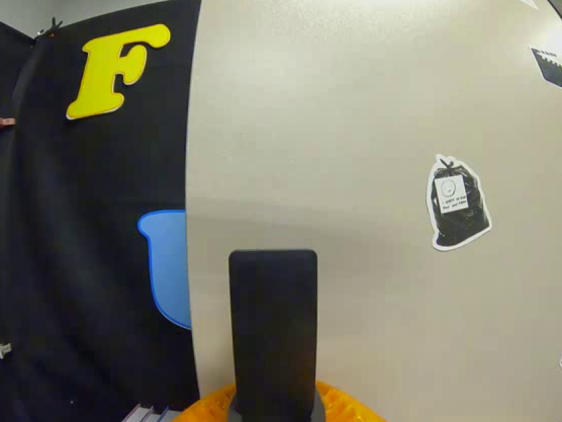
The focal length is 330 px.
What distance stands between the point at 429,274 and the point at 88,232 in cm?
72.8

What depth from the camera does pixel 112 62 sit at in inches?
29.18

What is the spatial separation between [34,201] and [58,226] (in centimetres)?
10.8

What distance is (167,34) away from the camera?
0.753 meters

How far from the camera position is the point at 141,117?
726 mm

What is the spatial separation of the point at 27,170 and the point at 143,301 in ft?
1.636

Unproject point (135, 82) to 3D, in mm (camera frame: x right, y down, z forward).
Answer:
(-367, -387, 739)

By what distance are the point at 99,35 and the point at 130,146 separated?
1.579 feet

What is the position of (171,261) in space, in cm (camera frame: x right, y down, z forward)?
(-22.5, 11.5, 64.5)

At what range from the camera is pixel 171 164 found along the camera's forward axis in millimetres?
711

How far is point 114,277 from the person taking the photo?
0.656m

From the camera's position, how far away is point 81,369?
0.604 meters

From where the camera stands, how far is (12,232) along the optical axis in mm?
645

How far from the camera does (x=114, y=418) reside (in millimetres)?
589
